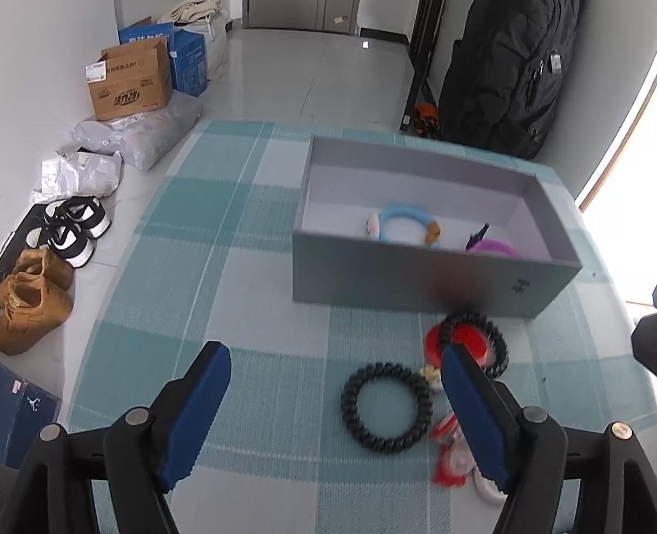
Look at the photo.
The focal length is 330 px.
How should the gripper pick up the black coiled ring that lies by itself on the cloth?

Close gently on one side of the coil, with one finger inside the ring and one outside, so it isn't overstretched.

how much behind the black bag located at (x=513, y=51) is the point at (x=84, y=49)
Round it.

Around 0.32 meters, I think.

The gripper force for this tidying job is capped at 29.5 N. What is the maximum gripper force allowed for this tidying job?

The maximum gripper force is 29.5 N.

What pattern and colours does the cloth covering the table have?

It has a checked pattern in teal and off-white.

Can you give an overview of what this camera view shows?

A two-fingered gripper with blue pads reaches over a cloth-covered table holding an open grey box and several hair ties. Two black coiled hair ties lie outside the box, along with some red items. Shoes, parcels and a backpack are around the edges of the room.

